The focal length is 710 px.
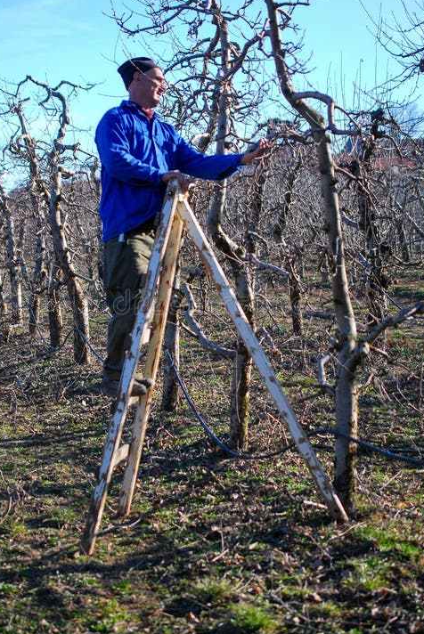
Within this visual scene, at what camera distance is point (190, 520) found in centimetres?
444

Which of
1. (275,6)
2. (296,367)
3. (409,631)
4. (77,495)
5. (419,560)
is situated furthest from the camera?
(296,367)

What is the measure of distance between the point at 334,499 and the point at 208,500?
1.10 metres

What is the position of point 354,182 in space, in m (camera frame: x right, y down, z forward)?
(0.95, -0.89, 4.70)

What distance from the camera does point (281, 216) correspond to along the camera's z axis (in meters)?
10.5

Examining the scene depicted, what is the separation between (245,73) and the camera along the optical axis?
5.51 metres

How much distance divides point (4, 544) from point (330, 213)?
9.04 feet

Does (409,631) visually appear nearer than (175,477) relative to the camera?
Yes

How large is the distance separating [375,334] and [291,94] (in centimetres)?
146

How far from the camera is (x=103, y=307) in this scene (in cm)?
1101

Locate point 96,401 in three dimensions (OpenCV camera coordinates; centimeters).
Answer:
(-133, 97, 820)

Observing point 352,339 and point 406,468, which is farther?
point 406,468

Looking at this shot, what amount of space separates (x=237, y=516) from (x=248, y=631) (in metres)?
1.31

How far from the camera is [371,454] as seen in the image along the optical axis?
18.5ft

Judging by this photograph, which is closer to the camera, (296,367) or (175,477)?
(175,477)

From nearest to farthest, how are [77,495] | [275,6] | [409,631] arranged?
[409,631], [275,6], [77,495]

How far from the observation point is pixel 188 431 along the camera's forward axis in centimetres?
647

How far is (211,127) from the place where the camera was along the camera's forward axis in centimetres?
626

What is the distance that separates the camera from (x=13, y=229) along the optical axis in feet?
64.8

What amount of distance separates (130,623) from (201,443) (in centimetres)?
273

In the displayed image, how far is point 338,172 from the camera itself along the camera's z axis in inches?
161

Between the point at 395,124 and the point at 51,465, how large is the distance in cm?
381

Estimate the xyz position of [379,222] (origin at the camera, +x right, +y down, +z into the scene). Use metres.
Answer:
(2.71, -1.54, 11.49)
